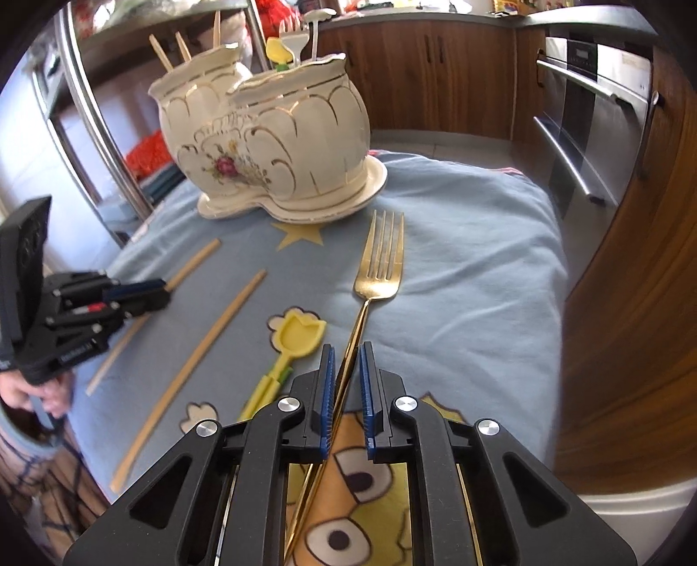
**Question:** Depth of pixel (131, 239) from the viewer? Use millimeters. Just the number.
**Answer:** 269

**Question:** Pixel (207, 304) — depth? Use millimeters. Just the number.
**Answer:** 171

**Question:** In terms of distance to the camera, which is greater: pixel (474, 492) or pixel (405, 94)?
**Answer:** pixel (405, 94)

